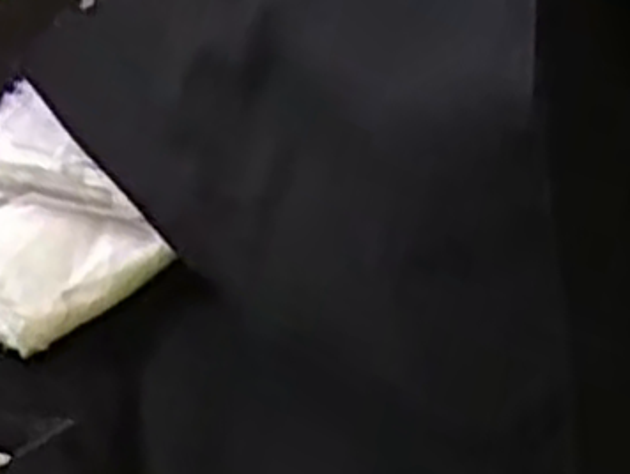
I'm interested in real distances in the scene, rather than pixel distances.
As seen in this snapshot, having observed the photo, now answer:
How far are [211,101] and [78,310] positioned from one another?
0.351 feet

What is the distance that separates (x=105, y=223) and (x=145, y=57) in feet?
0.24

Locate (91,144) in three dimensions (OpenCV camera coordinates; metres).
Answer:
(-0.085, -0.036, 0.514)

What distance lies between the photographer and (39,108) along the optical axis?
53.8cm

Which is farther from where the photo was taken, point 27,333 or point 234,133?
point 27,333

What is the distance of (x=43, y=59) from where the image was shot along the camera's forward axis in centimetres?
54.1

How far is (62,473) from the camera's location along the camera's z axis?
1.502ft

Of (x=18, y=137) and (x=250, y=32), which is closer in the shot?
(x=250, y=32)

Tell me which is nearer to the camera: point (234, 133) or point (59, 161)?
point (234, 133)

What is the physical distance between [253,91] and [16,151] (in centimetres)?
14.8

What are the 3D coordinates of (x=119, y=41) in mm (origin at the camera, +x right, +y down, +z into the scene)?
(-73, -73, 501)

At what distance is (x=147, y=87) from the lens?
47.8cm

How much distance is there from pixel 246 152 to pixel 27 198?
141 millimetres

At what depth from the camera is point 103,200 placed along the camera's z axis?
0.52 meters

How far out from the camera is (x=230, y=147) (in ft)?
1.44

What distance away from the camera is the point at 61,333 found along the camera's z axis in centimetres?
49.8

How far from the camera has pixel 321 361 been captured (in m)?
0.44

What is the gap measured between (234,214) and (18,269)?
0.346 feet

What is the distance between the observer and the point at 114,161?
50.3cm

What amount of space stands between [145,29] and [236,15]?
0.218ft

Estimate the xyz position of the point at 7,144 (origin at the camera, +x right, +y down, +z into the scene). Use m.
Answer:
(-0.121, -0.037, 0.534)
